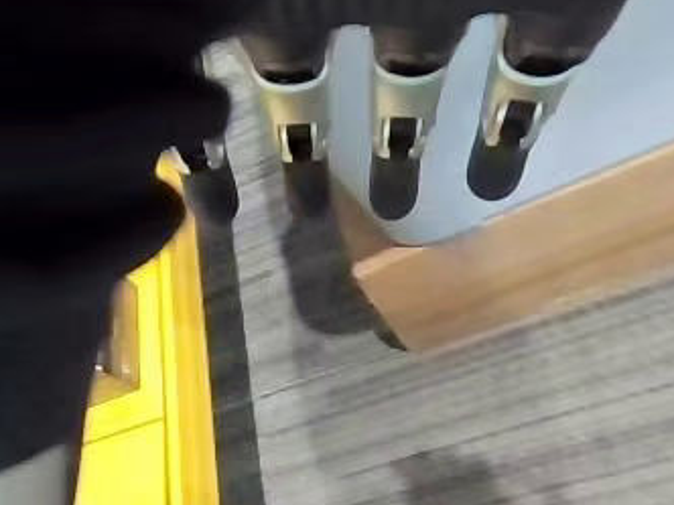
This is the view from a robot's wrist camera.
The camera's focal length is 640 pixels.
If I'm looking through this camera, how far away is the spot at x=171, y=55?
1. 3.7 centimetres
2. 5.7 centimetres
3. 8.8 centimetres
2
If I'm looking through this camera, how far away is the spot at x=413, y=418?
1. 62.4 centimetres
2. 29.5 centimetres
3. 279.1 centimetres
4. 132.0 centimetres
1
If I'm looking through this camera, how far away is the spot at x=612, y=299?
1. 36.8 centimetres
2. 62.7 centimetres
2
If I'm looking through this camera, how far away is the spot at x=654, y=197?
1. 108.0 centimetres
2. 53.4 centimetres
2
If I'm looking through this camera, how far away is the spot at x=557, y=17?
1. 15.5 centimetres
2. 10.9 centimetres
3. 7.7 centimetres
2
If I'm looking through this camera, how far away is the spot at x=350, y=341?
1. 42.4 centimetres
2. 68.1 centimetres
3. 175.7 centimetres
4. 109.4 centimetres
2
